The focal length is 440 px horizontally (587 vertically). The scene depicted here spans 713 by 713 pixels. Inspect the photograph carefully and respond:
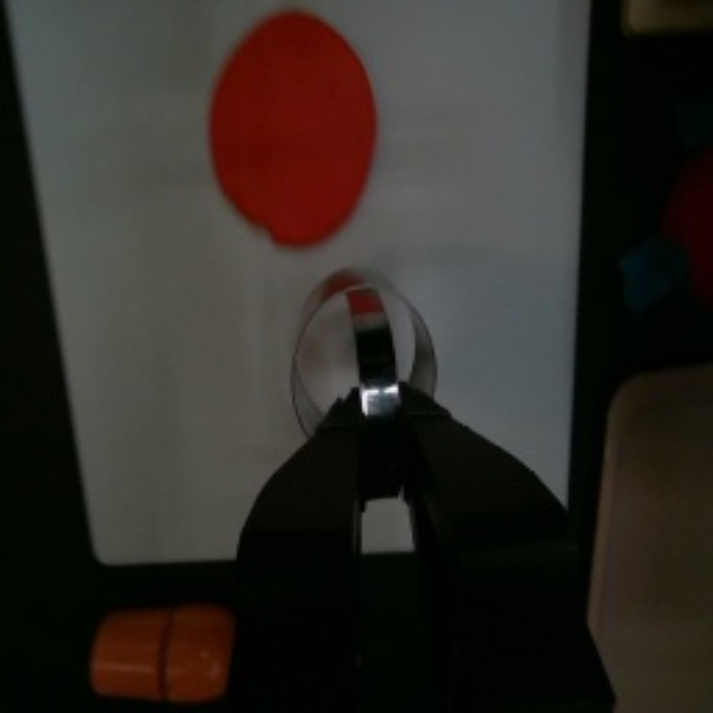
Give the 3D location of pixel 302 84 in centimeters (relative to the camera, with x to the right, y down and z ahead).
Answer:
(-2.4, -9.2, 19.6)

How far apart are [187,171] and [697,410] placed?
0.272 m

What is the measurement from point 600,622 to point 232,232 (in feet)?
0.849

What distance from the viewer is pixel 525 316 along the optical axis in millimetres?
216

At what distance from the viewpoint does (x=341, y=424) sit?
0.113m

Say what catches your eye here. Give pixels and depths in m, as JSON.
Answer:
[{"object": "white board", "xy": [115, 335], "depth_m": 0.219}]

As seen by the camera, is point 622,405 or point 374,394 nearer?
point 374,394

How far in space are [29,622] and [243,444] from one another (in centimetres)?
15.5

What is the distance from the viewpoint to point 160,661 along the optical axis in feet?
0.757

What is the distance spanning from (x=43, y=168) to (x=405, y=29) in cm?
17.6

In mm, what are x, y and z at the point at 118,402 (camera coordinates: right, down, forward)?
(-124, 18, 225)

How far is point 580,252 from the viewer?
0.689 ft

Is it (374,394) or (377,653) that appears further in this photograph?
(377,653)

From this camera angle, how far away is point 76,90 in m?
0.198

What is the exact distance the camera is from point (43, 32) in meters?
0.194

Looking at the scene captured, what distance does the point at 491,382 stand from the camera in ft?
0.730

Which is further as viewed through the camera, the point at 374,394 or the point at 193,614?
the point at 193,614

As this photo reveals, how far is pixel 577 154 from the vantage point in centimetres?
20.2
